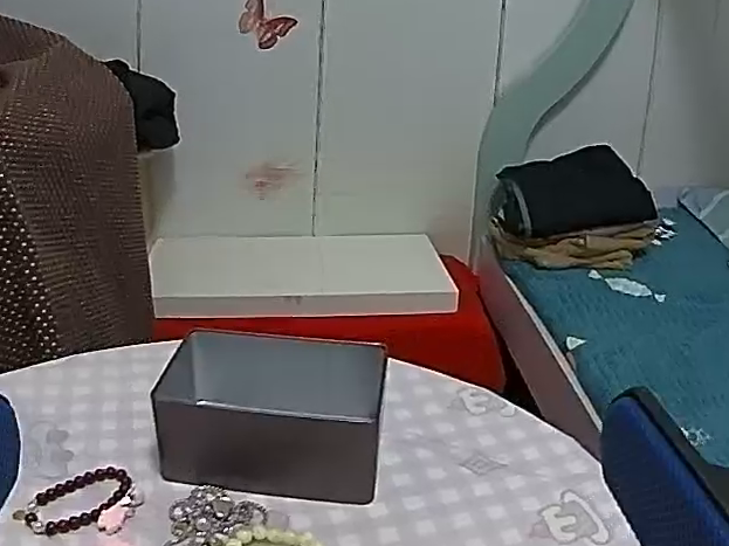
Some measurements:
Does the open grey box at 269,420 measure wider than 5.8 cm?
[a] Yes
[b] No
[a]
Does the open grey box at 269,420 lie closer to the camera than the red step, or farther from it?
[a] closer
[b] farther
[a]
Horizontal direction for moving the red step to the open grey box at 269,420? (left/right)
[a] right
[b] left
[b]
